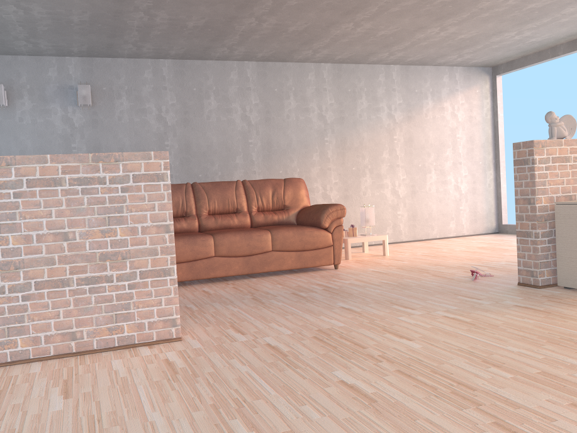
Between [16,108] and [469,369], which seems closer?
[469,369]

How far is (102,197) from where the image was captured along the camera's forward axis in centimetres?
294

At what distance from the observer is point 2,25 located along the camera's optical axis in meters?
5.05

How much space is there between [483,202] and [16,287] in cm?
704

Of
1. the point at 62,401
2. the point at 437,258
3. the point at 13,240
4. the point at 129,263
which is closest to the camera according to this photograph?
the point at 62,401

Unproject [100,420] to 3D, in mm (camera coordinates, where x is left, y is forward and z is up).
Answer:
(682, 2009, -743)

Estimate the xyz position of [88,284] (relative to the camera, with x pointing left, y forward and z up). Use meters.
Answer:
(1.06, 2.92, -0.36)

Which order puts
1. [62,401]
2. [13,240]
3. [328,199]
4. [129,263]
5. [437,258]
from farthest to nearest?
1. [328,199]
2. [437,258]
3. [129,263]
4. [13,240]
5. [62,401]

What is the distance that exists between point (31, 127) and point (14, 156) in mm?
3709

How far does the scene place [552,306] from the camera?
3450 mm

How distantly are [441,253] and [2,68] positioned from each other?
5.26 metres

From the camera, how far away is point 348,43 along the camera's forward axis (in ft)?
21.3

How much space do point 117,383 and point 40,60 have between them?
16.1ft

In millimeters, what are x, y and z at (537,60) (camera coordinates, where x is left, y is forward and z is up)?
(-3325, 7563, 2093)

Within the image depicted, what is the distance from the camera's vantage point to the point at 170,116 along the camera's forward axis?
6.67 meters

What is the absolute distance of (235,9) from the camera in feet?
16.6

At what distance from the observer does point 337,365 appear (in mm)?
2510

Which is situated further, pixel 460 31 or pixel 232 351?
pixel 460 31

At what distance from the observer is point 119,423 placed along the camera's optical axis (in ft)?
6.49

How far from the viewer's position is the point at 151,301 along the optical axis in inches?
120

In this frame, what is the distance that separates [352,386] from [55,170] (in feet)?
6.01

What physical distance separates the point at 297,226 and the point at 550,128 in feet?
7.96
